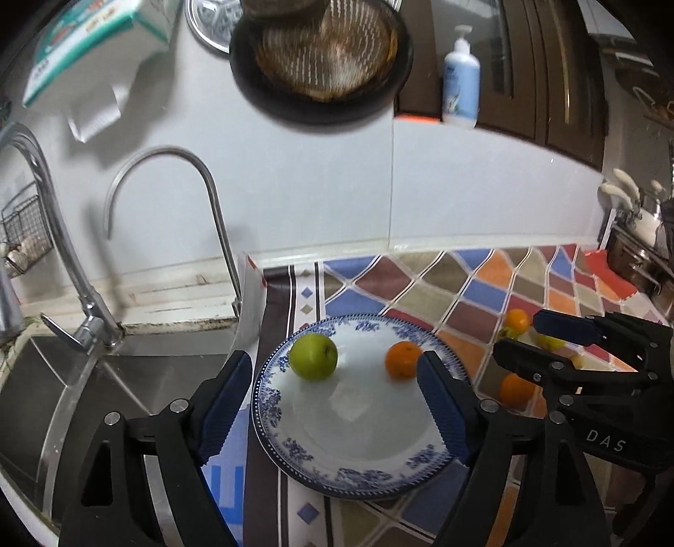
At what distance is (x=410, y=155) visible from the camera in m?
0.325

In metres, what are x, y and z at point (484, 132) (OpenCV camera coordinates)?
(0.238, -0.243, 0.307)

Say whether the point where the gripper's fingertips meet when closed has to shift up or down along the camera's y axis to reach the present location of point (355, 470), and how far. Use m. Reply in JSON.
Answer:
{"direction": "down", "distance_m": 0.117}

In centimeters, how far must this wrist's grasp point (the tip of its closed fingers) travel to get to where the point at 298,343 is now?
13.1

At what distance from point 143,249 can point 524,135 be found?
76.6cm

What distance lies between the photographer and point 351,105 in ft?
0.841

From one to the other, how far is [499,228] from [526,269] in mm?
102

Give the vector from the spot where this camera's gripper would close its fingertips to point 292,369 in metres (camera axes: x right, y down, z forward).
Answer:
(-0.042, 0.051, 0.126)

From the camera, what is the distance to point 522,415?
0.195m

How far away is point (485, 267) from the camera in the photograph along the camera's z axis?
1.324 feet

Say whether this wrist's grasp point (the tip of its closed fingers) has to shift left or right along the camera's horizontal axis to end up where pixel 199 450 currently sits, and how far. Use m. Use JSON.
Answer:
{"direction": "left", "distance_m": 0.041}

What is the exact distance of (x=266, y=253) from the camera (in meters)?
0.385

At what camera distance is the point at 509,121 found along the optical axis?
350 mm

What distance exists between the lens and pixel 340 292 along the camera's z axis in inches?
15.31

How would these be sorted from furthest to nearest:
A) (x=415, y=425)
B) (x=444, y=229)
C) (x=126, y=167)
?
(x=444, y=229)
(x=126, y=167)
(x=415, y=425)

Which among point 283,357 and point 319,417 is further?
point 283,357

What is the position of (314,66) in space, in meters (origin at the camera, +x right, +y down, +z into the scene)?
(-0.021, -0.242, 0.209)

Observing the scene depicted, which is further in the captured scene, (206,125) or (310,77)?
(206,125)

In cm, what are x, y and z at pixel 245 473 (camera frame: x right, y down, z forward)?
(-8.0, 17.0, 18.0)

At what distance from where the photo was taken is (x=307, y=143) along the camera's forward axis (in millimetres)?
301

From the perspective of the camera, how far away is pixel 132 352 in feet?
1.018

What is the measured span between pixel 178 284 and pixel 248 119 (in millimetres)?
280

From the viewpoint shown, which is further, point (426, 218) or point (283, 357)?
point (426, 218)

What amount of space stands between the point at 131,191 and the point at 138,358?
10.14 inches

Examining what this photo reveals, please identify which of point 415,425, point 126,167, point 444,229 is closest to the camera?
point 415,425

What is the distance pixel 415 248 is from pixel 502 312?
6.87 inches

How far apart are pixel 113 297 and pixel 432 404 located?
53.9cm
